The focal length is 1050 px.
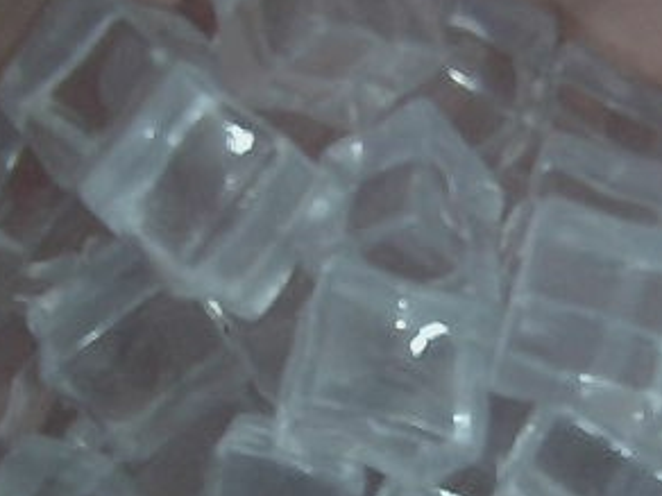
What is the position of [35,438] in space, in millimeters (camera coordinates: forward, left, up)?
(144, 40, -26)

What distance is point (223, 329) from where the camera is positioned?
0.458ft

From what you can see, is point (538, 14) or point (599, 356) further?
point (538, 14)

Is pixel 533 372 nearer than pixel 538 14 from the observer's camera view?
Yes

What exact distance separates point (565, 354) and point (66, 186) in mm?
68

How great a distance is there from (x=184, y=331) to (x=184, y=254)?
0.010 meters

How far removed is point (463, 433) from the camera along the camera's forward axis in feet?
0.436

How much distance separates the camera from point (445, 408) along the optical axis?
0.437ft

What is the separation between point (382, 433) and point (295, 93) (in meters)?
0.046

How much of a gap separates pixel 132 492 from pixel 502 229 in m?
0.061

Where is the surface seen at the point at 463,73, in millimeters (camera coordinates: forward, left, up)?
(148, -18, 24)

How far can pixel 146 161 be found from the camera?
0.136 meters

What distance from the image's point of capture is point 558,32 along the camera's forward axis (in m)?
0.157

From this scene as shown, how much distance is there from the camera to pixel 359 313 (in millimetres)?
136

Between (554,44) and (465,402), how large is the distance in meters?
0.056

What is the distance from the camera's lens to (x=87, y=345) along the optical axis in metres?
0.141

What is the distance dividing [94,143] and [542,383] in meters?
0.065

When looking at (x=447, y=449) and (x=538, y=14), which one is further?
(x=538, y=14)

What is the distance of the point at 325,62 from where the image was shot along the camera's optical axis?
0.139m

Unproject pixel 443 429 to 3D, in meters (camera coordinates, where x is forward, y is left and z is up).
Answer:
(0.133, -0.014, -0.023)

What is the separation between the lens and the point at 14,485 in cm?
14.1
